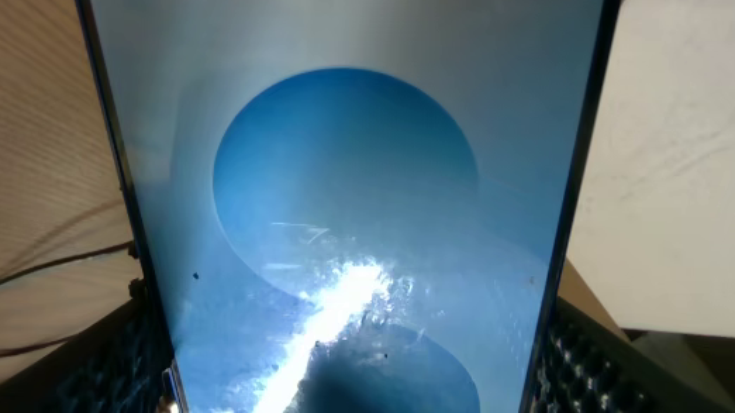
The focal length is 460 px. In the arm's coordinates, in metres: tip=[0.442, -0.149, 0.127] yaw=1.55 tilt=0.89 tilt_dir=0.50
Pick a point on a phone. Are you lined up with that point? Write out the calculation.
Phone: pixel (351, 51)
Where the gripper would land, going straight down: (347, 321)
Offset right in the image ≈ 0.019 m
Offset up in the image ≈ 0.043 m
Image right, in the arm's axes = (cos(yaw), sin(yaw)) = (cos(1.55), sin(1.55)) = (0.021, 1.000)
Image up, in the arm's axes = (-sin(yaw), cos(yaw)) = (-1.000, 0.021)
Move = offset right * image right + offset up * image up = 0.019 * (0.021, 1.000) + 0.043 * (-1.000, 0.021) = (-0.043, 0.020) m
Target = tip + move = (0.442, -0.149) + (-0.043, 0.020) = (0.399, -0.129) m
Length of the move = sqrt((-0.043)^2 + 0.020^2) = 0.047 m
Lined up (within 0.02 m)? 0.047 >= 0.02, so no
